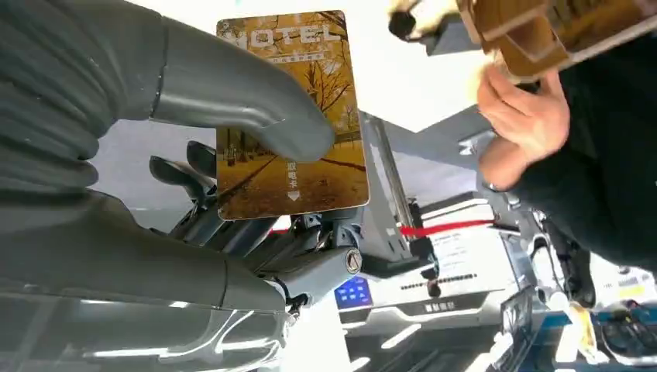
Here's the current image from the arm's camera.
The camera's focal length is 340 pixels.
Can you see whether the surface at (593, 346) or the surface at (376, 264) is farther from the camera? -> the surface at (593, 346)
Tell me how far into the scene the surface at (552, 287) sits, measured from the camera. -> around 1.66 m
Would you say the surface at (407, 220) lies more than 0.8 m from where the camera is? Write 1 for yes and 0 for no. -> 1
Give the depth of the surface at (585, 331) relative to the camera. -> around 1.68 m
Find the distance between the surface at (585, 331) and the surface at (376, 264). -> around 1.25 m
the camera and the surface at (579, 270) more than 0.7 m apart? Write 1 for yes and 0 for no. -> 1
